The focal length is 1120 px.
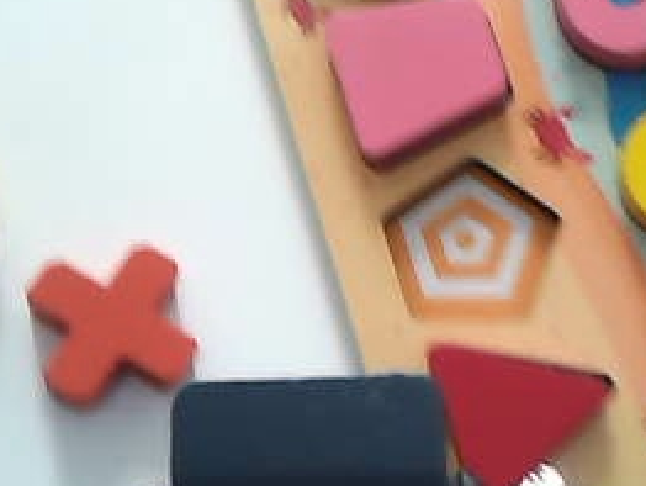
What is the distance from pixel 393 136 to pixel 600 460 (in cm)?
7.1

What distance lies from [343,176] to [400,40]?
28 mm

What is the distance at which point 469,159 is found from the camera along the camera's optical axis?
21.5cm

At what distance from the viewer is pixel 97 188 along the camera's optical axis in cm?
22.0

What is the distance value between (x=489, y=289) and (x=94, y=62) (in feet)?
0.296

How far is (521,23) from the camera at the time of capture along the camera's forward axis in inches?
8.62

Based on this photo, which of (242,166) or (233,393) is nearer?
(233,393)

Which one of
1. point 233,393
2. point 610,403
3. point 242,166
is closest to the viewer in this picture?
point 233,393

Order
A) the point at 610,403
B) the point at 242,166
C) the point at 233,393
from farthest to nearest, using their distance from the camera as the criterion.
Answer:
1. the point at 242,166
2. the point at 610,403
3. the point at 233,393

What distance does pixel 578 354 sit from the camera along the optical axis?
0.204 metres

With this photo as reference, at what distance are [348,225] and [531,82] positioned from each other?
4.5 centimetres

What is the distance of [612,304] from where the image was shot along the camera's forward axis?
0.205m

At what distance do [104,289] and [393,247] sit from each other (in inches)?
2.15

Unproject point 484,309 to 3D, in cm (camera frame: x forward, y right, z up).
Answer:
(20.9, 3.0, -1.3)

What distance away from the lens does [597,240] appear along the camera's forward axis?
208 millimetres

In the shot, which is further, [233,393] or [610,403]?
[610,403]

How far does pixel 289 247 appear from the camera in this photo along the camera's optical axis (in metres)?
0.219

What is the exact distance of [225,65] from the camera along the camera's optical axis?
229 millimetres

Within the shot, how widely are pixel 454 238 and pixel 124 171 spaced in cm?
6.6

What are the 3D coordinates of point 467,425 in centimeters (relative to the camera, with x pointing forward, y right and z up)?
(19.9, 2.6, -3.3)

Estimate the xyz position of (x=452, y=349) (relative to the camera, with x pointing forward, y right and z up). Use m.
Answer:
(0.203, 0.024, -0.019)

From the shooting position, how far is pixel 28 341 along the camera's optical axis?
0.210 meters
